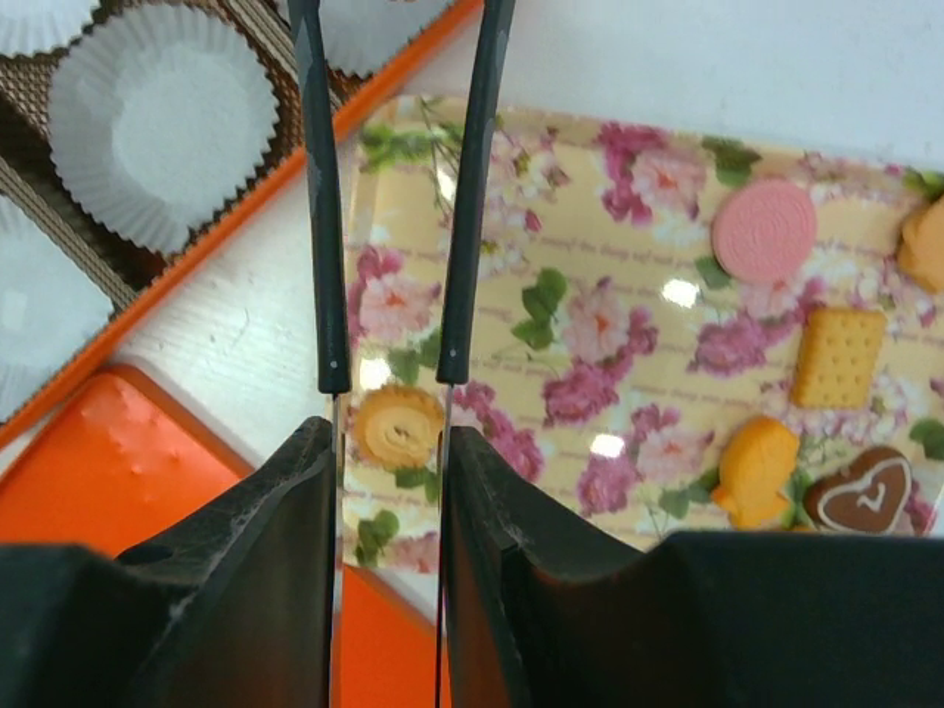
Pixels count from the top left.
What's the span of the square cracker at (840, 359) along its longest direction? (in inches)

1.9 inches.

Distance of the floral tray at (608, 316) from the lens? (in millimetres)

Somewhere near 287 millimetres.

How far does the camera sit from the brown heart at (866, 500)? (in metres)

0.307 metres from the camera.

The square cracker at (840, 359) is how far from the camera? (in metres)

Estimated at 0.285 metres.

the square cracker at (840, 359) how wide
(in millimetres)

Approximately 34 millimetres.

